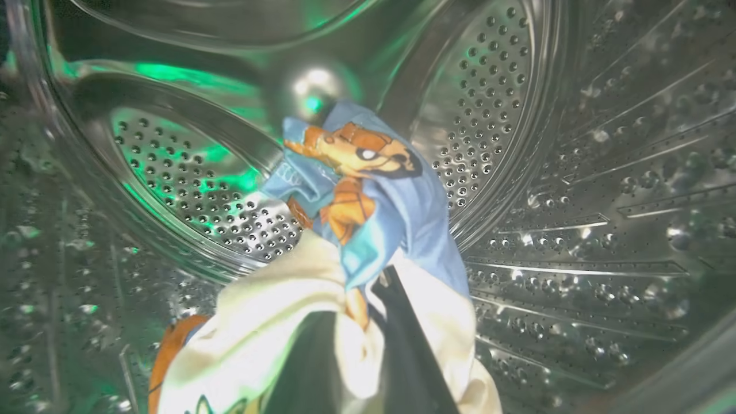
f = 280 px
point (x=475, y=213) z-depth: 34.5 centimetres
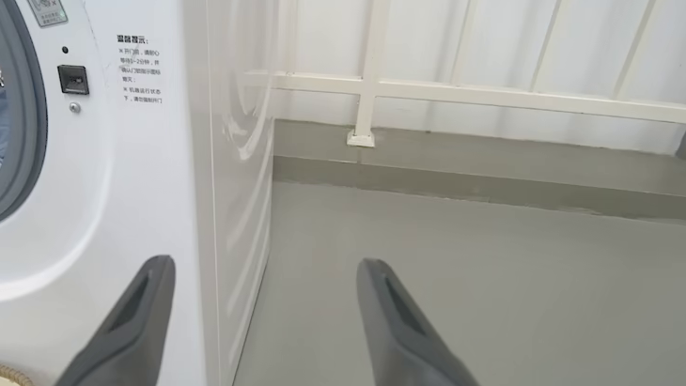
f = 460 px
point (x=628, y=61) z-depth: 113.2 centimetres
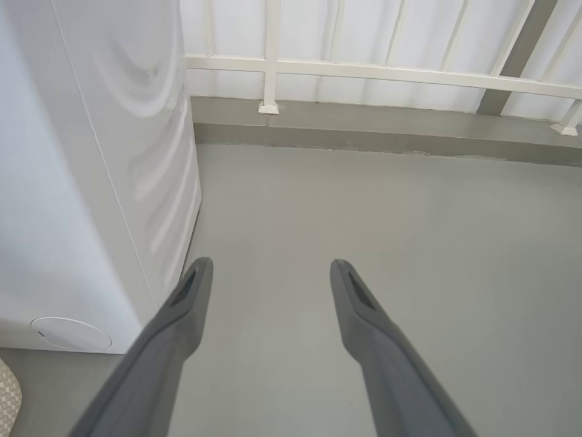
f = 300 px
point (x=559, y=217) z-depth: 81.9 centimetres
